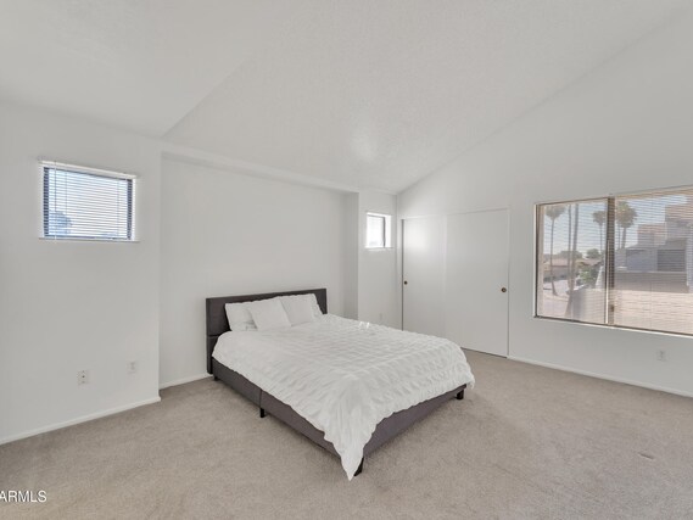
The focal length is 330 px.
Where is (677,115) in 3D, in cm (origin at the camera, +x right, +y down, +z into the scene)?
(330, -144, 325)

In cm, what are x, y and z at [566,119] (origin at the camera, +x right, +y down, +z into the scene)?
(266, -169, 394)

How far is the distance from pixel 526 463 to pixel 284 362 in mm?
1837

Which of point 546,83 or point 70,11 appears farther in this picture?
point 546,83

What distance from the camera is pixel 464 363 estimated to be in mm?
3113

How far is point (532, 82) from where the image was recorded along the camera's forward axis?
373 cm

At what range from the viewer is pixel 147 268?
3040 mm

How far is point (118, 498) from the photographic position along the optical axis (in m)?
1.85

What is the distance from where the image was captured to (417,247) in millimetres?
5497

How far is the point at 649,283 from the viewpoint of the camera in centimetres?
350

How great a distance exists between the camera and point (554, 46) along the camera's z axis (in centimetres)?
331

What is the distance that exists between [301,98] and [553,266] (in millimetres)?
3603

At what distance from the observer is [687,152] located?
3.21m

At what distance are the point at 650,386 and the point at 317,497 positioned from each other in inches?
144

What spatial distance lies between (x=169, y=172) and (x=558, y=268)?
15.3 ft

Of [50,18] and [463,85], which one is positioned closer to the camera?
[50,18]

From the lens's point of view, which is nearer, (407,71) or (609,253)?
(407,71)

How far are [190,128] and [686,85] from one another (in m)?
4.84

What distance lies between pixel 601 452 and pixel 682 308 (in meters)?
2.13

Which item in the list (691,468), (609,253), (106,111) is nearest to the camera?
(691,468)

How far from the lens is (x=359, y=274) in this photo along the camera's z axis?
510cm

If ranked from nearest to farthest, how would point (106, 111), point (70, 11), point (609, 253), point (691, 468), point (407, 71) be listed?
1. point (70, 11)
2. point (691, 468)
3. point (106, 111)
4. point (407, 71)
5. point (609, 253)

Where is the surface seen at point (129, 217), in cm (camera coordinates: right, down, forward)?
(-196, -39, 299)
